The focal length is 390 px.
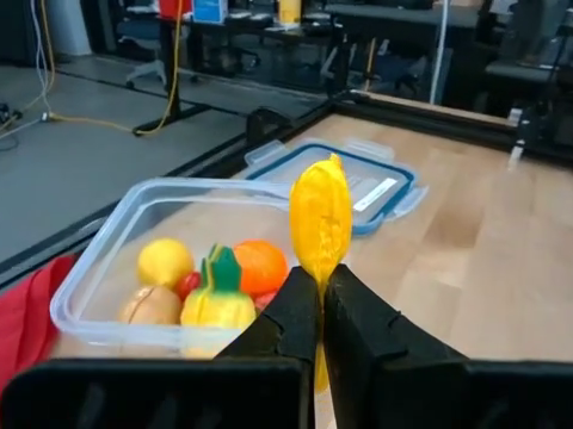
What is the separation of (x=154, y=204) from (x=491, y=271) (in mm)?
309

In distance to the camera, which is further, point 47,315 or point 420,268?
point 420,268

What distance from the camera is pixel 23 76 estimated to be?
149.88 inches

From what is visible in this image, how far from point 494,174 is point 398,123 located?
196 mm

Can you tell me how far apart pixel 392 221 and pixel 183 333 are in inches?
11.17

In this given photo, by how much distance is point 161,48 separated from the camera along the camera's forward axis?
2666mm

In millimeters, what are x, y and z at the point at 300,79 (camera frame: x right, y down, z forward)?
(130, -1285, 3678)

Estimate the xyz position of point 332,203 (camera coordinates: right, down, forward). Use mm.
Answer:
(11, -3, 95)

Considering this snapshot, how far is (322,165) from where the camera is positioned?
9.5cm

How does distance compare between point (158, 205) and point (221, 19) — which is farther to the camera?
point (221, 19)

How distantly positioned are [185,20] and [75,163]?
107.3cm

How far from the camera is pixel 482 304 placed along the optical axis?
0.32m

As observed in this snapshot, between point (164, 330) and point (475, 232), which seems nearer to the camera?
point (164, 330)

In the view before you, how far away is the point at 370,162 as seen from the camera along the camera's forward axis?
1.708 feet

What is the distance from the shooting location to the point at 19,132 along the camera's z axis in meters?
2.70

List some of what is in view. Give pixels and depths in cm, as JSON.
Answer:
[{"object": "yellow banana", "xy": [320, 223], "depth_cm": 9.5}]

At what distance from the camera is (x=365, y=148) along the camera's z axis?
0.55m

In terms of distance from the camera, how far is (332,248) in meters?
0.10
